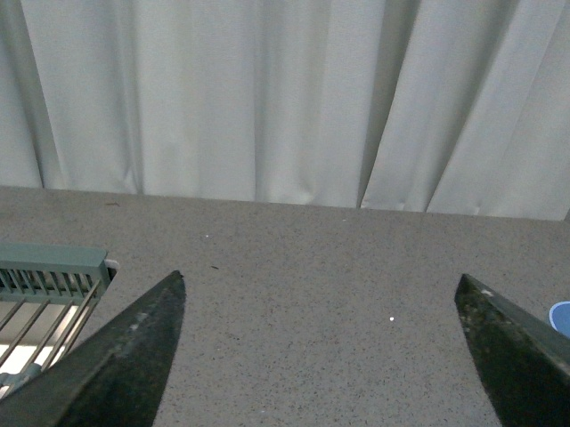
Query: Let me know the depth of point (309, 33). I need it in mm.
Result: 506 mm
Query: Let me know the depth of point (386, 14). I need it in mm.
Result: 499 mm
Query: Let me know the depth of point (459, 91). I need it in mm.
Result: 552 mm
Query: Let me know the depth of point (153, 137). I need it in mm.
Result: 594 mm
